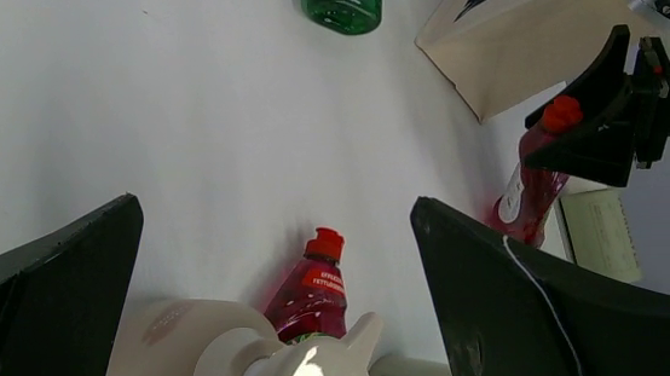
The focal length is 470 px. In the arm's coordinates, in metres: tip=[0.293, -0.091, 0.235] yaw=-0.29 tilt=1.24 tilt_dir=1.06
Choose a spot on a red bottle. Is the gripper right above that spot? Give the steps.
Red bottle: at (308, 308)
Where the gripper would land: (109, 257)
Offset right in the picture ≈ 0.141 m
Offset up in the picture ≈ -0.034 m
Picture right, in the arm's axes = (cos(yaw), sin(yaw)) = (cos(-0.29), sin(-0.29)) = (0.958, -0.286)
Picture up, in the arm's axes = (-sin(yaw), cos(yaw)) = (0.286, 0.958)
Move = offset right * picture right + offset up * picture up = 0.141 * (0.958, -0.286) + (-0.034) * (0.286, 0.958) = (0.125, -0.073) m
Goal = tip + move = (0.293, -0.091) + (0.125, -0.073) = (0.418, -0.164) m
Length of the move = sqrt(0.125^2 + (-0.073)^2) = 0.145 m
Lined up (within 0.02 m)? 0.145 >= 0.02, so no
